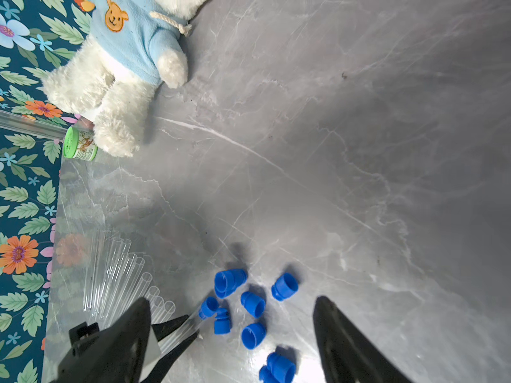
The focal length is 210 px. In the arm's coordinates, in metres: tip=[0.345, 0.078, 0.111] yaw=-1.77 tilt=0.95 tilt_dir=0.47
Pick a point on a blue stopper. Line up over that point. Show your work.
Blue stopper: at (285, 288)
Where the gripper would land: (311, 279)
Error right in the image ≈ -0.017 m
Error up in the image ≈ -0.007 m
Image right, in the arm's axes = (cos(yaw), sin(yaw)) = (cos(-1.77), sin(-1.77)) = (-0.198, -0.980)
Image up, in the arm's axes = (-sin(yaw), cos(yaw)) = (0.980, -0.198)
Move = error right × image right + error up × image up = -0.017 × (-0.198, -0.980) + (-0.007) × (0.980, -0.198) = (-0.003, 0.018) m
Goal = tip + move = (0.345, 0.078) + (-0.003, 0.018) = (0.342, 0.096) m
Distance to move = √((-0.003)² + 0.018²) = 0.018 m
Lined up before the move (within 0.02 m)? 0.018 < 0.02, so yes
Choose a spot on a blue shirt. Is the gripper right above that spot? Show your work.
Blue shirt: at (144, 36)
Where the gripper would land: (311, 279)
Error right in the image ≈ -0.170 m
Error up in the image ≈ 0.272 m
Image right, in the arm's axes = (cos(yaw), sin(yaw)) = (cos(-1.77), sin(-1.77)) = (-0.198, -0.980)
Image up, in the arm's axes = (-sin(yaw), cos(yaw)) = (0.980, -0.198)
Move = error right × image right + error up × image up = -0.170 × (-0.198, -0.980) + 0.272 × (0.980, -0.198) = (0.300, 0.113) m
Goal = tip + move = (0.345, 0.078) + (0.300, 0.113) = (0.645, 0.191) m
Distance to move = √(0.300² + 0.113²) = 0.321 m
Lined up (within 0.02 m)? 0.321 ≥ 0.02, so no
